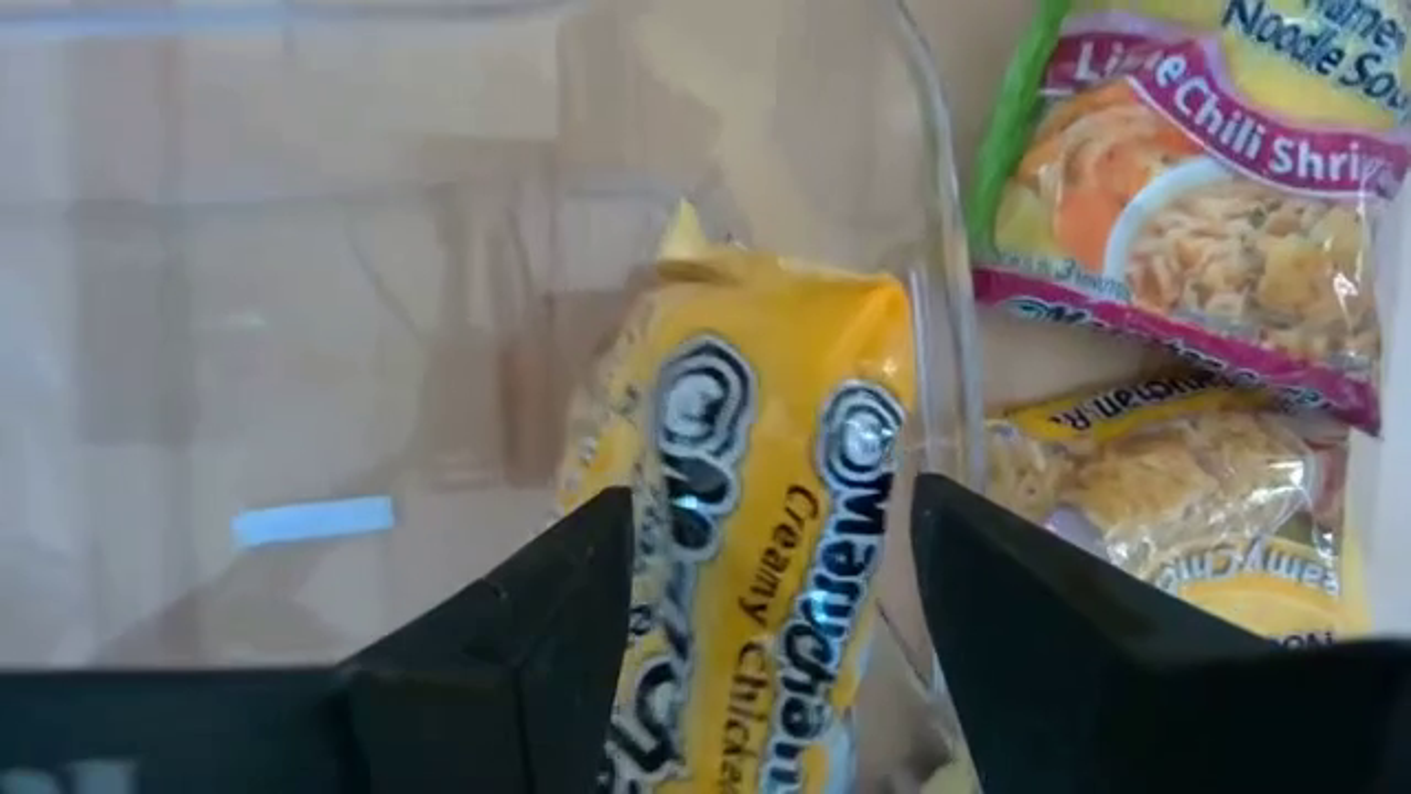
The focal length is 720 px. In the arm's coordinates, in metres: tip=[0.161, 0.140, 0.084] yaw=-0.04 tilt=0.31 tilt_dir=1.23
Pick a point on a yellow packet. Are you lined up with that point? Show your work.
Yellow packet: at (761, 508)
Where the gripper would land: (776, 516)
Gap right in the picture: about -0.004 m
Gap up in the picture: about 0.004 m
Picture right, in the arm's axes = (cos(yaw), sin(yaw)) = (cos(-0.04), sin(-0.04)) = (0.999, -0.040)
Picture up, in the arm's axes = (-sin(yaw), cos(yaw)) = (0.040, 0.999)
Move = gap right * picture right + gap up * picture up = -0.004 * (0.999, -0.040) + 0.004 * (0.040, 0.999) = (-0.004, 0.004) m
New position = tip + move = (0.161, 0.140) + (-0.004, 0.004) = (0.157, 0.144) m
Distance to move = sqrt((-0.004)^2 + 0.004^2) = 0.006 m
Lined up (within 0.02 m)? 0.006 < 0.02, so yes
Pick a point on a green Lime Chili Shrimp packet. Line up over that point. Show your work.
Green Lime Chili Shrimp packet: at (1202, 201)
Where the gripper would land: (776, 516)
Gap right in the picture: about 0.107 m
Gap up in the picture: about 0.059 m
Picture right, in the arm's axes = (cos(yaw), sin(yaw)) = (cos(-0.04), sin(-0.04)) = (0.999, -0.040)
Picture up, in the arm's axes = (-sin(yaw), cos(yaw)) = (0.040, 0.999)
Move = gap right * picture right + gap up * picture up = 0.107 * (0.999, -0.040) + 0.059 * (0.040, 0.999) = (0.109, 0.055) m
New position = tip + move = (0.161, 0.140) + (0.109, 0.055) = (0.270, 0.195) m
Distance to move = sqrt(0.109^2 + 0.055^2) = 0.122 m
Lined up before the move (within 0.02 m)? 0.122 >= 0.02, so no
